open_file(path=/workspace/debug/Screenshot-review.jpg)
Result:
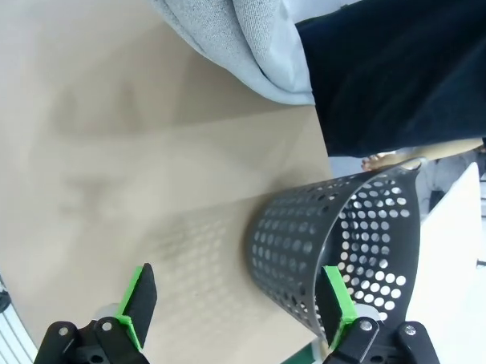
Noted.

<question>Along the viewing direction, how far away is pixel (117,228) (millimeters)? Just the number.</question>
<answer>365</answer>
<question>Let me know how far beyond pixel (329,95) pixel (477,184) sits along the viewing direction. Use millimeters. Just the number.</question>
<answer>669</answer>
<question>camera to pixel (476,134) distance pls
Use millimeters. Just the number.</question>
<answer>402</answer>
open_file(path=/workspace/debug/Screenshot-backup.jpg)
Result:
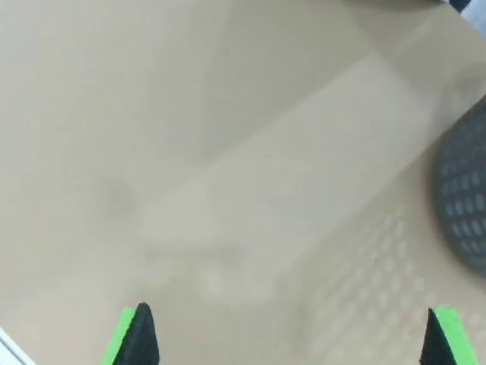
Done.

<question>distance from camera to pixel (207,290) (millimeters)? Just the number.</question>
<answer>426</answer>
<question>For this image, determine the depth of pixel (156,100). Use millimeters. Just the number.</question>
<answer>451</answer>
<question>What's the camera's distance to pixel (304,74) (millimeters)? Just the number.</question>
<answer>476</answer>
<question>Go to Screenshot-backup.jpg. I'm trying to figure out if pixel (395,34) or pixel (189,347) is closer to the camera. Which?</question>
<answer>pixel (189,347)</answer>
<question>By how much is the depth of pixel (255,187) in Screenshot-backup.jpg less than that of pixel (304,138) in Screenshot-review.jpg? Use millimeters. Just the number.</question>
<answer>85</answer>
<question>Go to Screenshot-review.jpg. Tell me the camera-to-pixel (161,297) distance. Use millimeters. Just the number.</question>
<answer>393</answer>
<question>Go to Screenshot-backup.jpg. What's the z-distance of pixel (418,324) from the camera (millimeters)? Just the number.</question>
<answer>443</answer>
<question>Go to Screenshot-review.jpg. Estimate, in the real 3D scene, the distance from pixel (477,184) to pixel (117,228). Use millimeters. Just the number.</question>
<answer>1688</answer>
